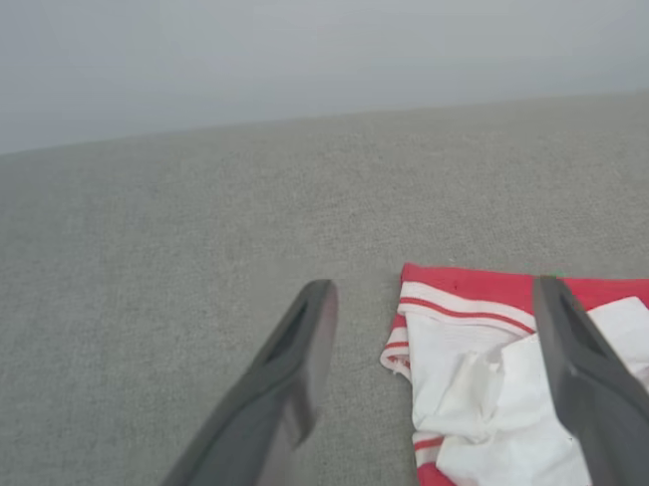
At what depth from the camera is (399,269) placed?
31.5cm

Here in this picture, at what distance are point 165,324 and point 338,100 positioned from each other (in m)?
0.423

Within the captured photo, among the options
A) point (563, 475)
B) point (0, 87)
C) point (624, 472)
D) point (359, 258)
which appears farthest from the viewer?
point (0, 87)

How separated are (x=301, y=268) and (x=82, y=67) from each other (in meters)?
0.423

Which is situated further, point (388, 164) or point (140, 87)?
point (140, 87)

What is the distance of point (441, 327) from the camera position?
26.4 centimetres

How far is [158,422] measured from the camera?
0.904ft

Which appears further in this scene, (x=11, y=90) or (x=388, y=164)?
(x=11, y=90)

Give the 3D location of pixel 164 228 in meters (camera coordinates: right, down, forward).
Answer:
(-0.105, -0.011, 0.367)

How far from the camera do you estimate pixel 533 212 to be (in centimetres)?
33.4

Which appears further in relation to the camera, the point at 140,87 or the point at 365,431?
the point at 140,87

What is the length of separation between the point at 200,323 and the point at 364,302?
9.4 centimetres

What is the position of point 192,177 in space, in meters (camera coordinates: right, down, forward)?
(-0.097, -0.050, 0.400)

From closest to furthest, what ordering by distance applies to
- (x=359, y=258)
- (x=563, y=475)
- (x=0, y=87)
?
(x=563, y=475) < (x=359, y=258) < (x=0, y=87)

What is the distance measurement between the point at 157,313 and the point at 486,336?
0.192m

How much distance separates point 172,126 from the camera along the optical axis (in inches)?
25.95

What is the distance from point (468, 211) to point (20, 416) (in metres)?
0.281

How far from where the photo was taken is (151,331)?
1.022 feet

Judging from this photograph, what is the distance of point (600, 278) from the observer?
0.956 ft

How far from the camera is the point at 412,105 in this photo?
26.02 inches

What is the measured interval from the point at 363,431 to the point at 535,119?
0.310m

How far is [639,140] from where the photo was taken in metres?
0.379

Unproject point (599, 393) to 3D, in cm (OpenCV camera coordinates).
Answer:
(4.2, 2.4, 6.9)
